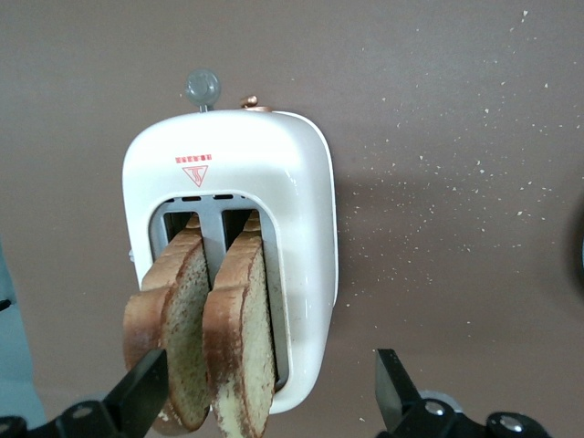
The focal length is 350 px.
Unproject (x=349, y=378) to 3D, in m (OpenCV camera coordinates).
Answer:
(0.067, 0.189, 0.428)

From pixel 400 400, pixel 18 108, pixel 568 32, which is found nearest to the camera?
pixel 400 400

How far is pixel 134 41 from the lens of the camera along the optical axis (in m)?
0.365

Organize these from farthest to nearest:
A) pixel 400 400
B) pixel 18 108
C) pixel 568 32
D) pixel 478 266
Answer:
pixel 18 108
pixel 478 266
pixel 568 32
pixel 400 400

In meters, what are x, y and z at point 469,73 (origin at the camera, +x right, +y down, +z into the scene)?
(0.160, -0.137, 0.321)

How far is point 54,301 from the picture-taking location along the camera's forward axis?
0.476 metres

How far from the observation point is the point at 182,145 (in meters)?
0.215

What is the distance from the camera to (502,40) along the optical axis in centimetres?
31.0

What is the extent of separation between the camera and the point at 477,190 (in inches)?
13.62

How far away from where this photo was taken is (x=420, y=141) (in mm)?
344

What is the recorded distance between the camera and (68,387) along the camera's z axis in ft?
1.686

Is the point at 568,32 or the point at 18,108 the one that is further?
the point at 18,108

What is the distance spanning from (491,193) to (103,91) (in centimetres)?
42.2

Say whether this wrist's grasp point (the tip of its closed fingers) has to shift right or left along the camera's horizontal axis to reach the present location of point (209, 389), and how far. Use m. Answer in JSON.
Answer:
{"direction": "left", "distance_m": 0.031}

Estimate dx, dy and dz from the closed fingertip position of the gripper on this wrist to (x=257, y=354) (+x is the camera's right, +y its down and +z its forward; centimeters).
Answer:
(-1.2, 1.5, 4.3)

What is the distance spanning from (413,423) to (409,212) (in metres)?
0.288

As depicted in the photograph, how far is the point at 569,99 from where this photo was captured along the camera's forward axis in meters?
0.313

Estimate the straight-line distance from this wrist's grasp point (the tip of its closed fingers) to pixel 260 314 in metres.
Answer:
0.055

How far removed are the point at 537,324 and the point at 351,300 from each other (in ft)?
0.642

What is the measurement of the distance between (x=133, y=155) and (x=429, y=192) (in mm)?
272

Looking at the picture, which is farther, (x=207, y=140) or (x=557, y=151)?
(x=557, y=151)

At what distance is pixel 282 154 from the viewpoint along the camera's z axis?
0.214 m

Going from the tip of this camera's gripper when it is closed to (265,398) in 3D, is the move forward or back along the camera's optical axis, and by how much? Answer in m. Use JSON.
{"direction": "forward", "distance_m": 0.054}

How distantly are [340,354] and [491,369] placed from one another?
0.550ft

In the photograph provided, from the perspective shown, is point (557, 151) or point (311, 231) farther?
point (557, 151)

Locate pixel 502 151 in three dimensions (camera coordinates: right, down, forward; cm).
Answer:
(19.7, -6.8, 33.3)

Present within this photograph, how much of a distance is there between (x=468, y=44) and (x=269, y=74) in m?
0.186
